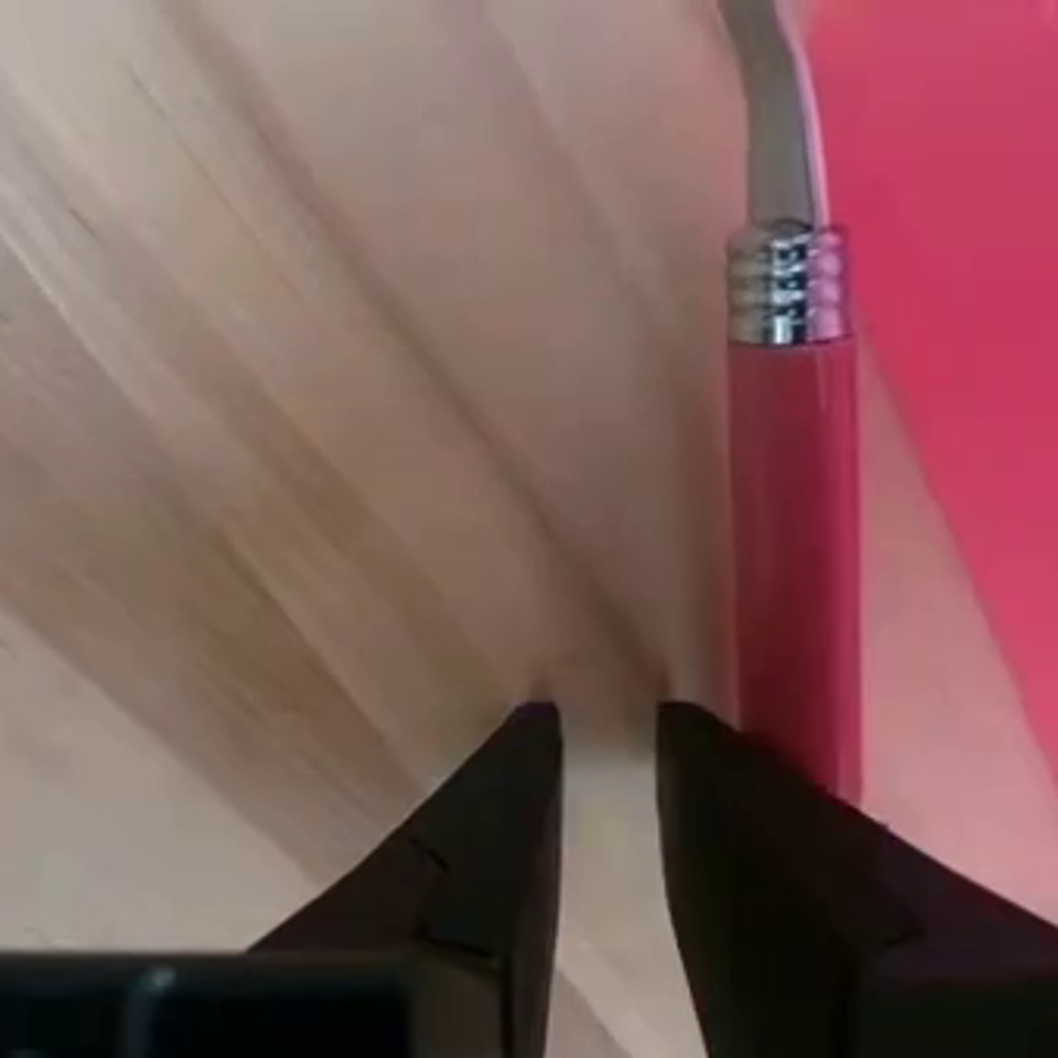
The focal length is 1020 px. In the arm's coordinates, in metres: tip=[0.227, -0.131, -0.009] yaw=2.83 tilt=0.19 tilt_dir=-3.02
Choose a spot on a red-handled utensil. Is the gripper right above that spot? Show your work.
Red-handled utensil: pixel (797, 535)
Where the gripper would land: (618, 740)
Gap right in the picture ≈ 0.015 m
Gap up in the picture ≈ 0.025 m
Picture right, in the arm's axes = (cos(yaw), sin(yaw)) = (cos(2.83), sin(2.83)) = (-0.952, 0.307)
Picture up, in the arm's axes = (-sin(yaw), cos(yaw)) = (-0.307, -0.952)
Move = gap right × picture right + gap up × picture up = 0.015 × (-0.952, 0.307) + 0.025 × (-0.307, -0.952) = (-0.022, -0.019) m
Target = tip + move = (0.227, -0.131) + (-0.022, -0.019) = (0.205, -0.150) m
Distance to move = √((-0.022)² + (-0.019)²) = 0.029 m
Lined up (within 0.02 m)? 0.029 ≥ 0.02, so no
